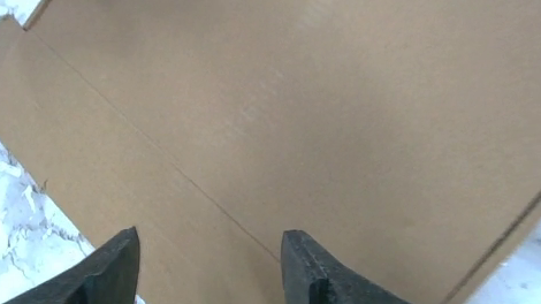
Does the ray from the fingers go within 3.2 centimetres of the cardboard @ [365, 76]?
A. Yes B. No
B. No

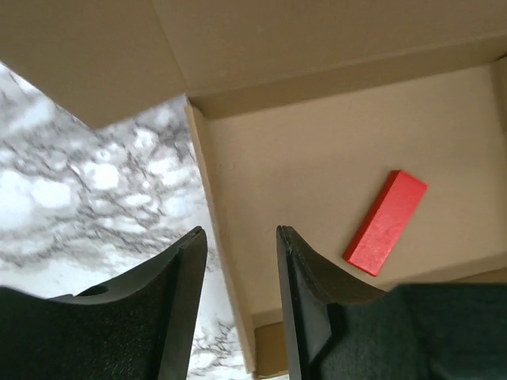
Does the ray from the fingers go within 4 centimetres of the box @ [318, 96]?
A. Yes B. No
B. No

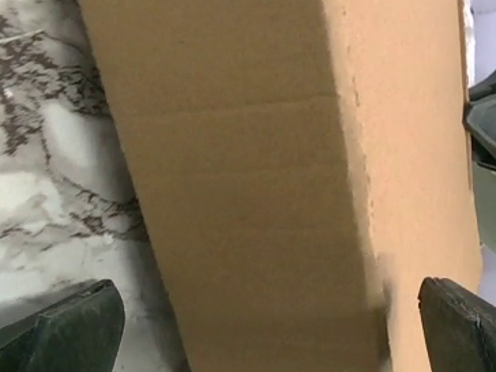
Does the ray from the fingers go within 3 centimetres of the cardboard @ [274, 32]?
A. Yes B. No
B. No

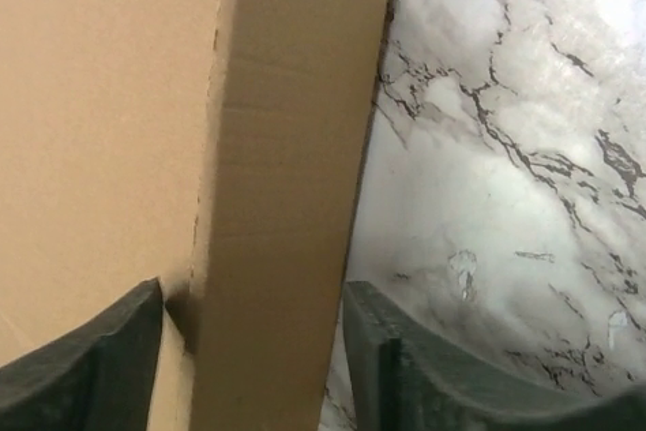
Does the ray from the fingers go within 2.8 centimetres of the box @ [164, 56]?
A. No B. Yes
A. No

